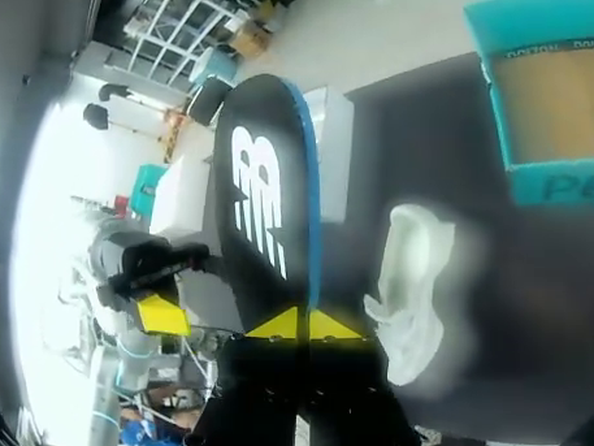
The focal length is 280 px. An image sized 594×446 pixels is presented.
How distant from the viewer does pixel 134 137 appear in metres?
3.802

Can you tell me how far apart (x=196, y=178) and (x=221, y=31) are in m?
3.331

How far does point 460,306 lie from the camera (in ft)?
1.189

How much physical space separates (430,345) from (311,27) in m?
2.812

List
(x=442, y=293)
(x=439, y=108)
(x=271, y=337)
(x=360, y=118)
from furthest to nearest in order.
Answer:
(x=360, y=118), (x=439, y=108), (x=442, y=293), (x=271, y=337)

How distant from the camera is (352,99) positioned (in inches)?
24.11

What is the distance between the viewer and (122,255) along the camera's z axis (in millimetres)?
235

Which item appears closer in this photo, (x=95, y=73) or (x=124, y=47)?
(x=95, y=73)

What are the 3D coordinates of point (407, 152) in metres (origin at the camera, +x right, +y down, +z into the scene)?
(0.211, -0.133, 0.483)

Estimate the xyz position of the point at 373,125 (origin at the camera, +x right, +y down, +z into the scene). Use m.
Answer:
(0.167, -0.211, 0.555)

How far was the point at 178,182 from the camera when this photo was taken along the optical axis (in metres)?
1.064

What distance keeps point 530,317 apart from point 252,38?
339.0cm

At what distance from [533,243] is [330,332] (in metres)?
0.386

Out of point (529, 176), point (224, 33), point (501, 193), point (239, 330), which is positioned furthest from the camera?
point (224, 33)

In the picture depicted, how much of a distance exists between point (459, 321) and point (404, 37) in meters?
1.805

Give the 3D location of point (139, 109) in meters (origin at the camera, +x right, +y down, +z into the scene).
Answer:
(-2.695, -1.866, 3.820)

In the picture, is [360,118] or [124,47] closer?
[360,118]

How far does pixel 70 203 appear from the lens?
3.950 ft

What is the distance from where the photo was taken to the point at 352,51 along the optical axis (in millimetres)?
1745

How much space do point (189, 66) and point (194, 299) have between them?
4358mm

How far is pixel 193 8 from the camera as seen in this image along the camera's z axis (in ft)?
7.710

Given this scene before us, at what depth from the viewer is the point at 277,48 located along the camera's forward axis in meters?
2.583

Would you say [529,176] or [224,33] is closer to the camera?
[529,176]
